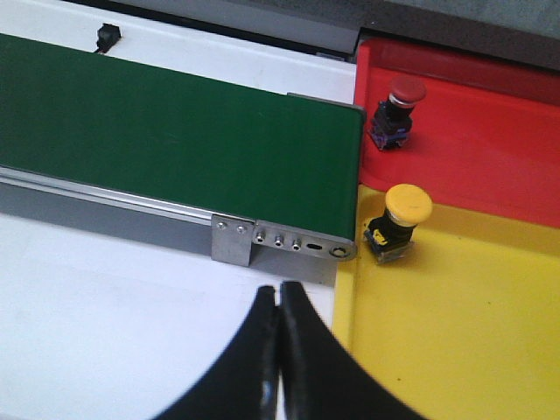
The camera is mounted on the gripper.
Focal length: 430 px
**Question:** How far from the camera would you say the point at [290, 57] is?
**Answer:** 566 mm

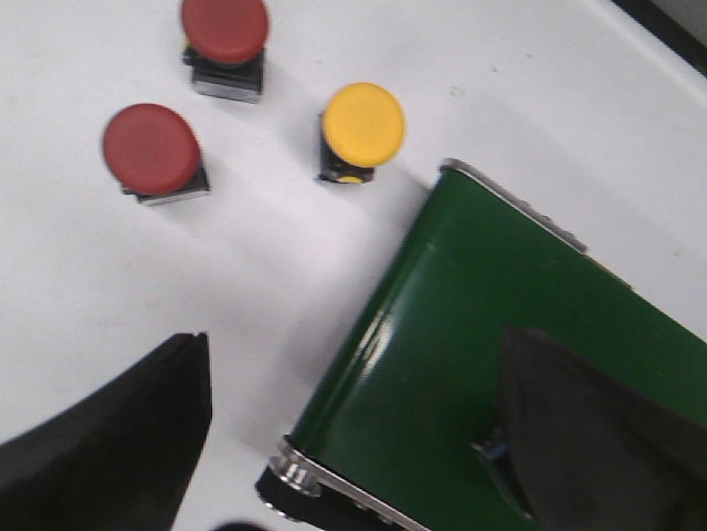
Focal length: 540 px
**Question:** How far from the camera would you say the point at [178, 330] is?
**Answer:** 298 mm

